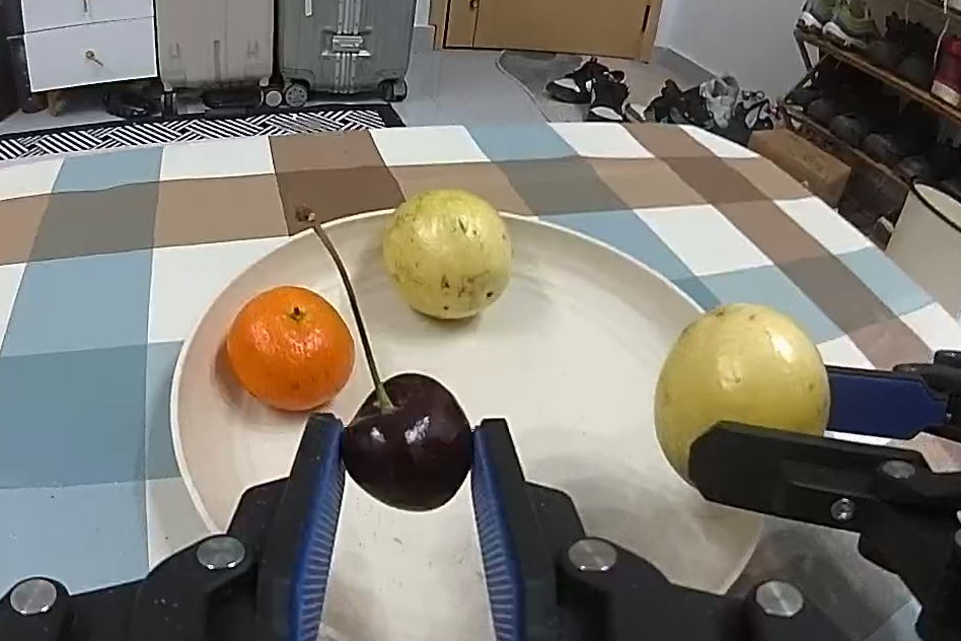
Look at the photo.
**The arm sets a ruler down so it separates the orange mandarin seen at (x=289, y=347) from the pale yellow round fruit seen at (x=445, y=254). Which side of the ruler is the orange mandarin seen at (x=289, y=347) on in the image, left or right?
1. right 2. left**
2.

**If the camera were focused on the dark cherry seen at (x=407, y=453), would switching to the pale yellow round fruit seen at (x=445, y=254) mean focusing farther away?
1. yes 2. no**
1.

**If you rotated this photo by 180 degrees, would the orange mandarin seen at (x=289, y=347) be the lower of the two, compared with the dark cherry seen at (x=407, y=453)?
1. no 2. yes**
2.

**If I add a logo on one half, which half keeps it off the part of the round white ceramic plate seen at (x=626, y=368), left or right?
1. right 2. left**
2.

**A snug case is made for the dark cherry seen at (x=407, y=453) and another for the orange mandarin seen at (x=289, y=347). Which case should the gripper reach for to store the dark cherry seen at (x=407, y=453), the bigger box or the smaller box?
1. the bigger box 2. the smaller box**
2.

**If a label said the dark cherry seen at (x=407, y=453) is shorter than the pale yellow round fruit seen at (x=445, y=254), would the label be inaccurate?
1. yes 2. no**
2.

